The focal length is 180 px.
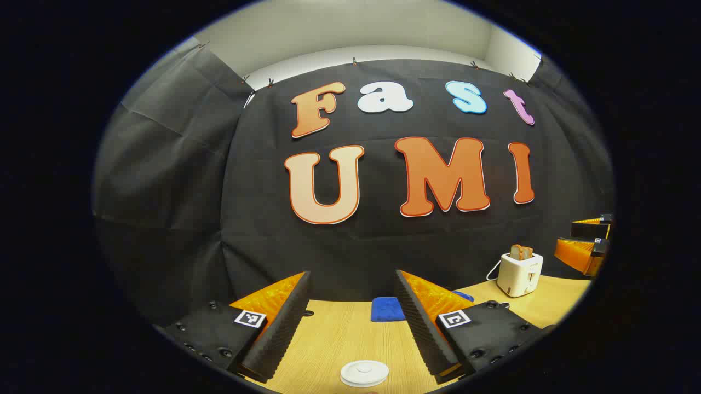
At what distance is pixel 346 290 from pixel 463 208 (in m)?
0.564

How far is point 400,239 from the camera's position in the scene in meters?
0.583

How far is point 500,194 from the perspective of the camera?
512 mm

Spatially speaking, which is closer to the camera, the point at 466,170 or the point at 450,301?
the point at 450,301

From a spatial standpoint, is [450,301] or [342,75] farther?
[342,75]

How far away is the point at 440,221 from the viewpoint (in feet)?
1.823

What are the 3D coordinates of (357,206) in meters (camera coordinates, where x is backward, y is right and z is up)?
(-0.615, 0.023, -0.021)

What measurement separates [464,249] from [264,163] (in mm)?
894

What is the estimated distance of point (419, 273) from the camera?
0.565m

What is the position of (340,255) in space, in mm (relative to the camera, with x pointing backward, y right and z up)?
(-618, -38, -229)

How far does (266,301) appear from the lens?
87mm

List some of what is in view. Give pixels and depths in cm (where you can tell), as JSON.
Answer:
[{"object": "wooden table", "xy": [339, 340]}, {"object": "white toaster", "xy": [519, 273]}, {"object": "white round lid", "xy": [363, 373]}, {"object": "blue cloth", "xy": [388, 309], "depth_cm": 48.2}]

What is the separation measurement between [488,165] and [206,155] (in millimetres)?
1149

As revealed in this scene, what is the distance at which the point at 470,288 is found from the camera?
515 millimetres

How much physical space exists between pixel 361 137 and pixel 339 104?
9.41 inches

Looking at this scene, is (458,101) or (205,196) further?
(458,101)

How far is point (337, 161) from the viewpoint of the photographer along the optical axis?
64.2 cm

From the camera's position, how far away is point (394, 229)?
0.588 meters
